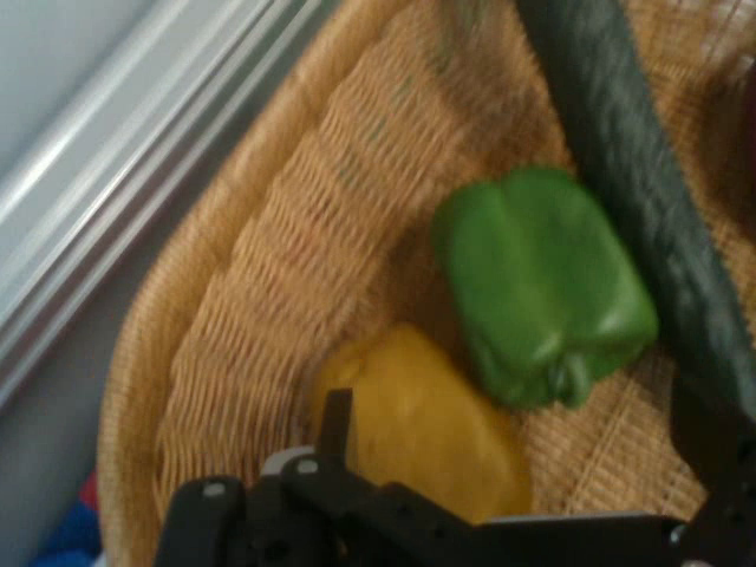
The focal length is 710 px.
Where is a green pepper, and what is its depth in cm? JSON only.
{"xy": [555, 306], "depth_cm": 23.0}
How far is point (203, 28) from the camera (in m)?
0.40
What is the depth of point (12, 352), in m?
0.39
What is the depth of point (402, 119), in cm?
31.3
